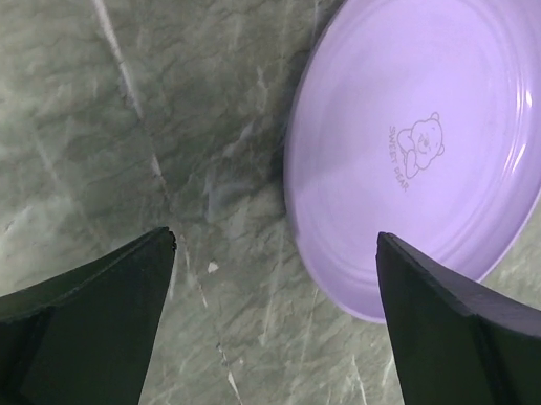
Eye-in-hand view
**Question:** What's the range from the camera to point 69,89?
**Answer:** 14.6 centimetres, roughly.

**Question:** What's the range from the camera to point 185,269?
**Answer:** 18.9 centimetres, roughly.

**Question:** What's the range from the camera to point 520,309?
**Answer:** 7.8 centimetres, roughly.

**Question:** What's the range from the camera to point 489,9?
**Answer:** 20.9 centimetres, roughly.

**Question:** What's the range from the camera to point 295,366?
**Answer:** 24.3 centimetres, roughly.

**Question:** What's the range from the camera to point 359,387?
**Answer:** 27.9 centimetres, roughly.

